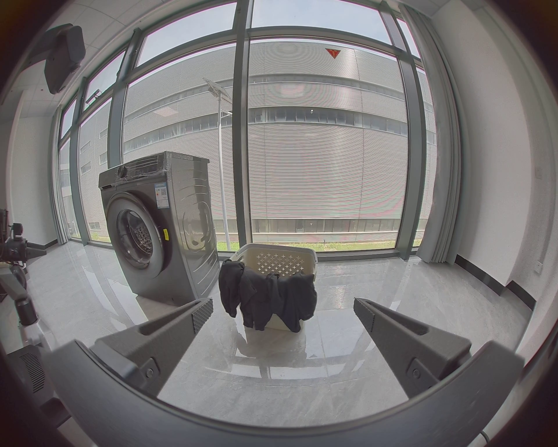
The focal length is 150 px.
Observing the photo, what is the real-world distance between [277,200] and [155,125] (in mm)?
1367

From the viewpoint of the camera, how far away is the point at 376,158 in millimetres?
1074

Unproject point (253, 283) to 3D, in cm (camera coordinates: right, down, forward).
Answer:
(-9.5, 22.5, 53.7)

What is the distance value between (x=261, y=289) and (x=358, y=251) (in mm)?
1128

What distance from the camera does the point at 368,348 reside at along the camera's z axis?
0.498 m

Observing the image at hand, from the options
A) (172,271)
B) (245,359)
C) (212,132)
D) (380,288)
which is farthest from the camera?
(212,132)

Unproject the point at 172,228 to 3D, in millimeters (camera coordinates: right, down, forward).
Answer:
(-469, 23, 577)

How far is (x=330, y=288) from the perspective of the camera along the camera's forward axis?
93.4cm

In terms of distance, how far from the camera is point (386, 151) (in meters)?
1.050

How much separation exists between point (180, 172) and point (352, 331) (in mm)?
1118

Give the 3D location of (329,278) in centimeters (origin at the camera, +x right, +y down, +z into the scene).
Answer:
(36.8, 40.5, 103.8)

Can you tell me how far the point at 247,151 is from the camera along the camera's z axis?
1.089 metres

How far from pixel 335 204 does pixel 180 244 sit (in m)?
1.118

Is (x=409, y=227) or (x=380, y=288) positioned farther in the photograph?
(x=409, y=227)

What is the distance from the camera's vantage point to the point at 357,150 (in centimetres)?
106.2

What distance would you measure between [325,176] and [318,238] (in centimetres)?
52.9

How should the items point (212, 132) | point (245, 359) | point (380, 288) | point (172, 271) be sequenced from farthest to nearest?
point (212, 132) > point (380, 288) > point (172, 271) > point (245, 359)

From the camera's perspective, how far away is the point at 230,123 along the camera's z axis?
101.9cm

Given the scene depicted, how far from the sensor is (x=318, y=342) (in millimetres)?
569

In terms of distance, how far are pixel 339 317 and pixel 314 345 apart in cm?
22.3

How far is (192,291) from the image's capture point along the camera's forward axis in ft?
2.229

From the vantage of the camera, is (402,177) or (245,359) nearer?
(245,359)

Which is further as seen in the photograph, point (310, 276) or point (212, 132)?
point (212, 132)
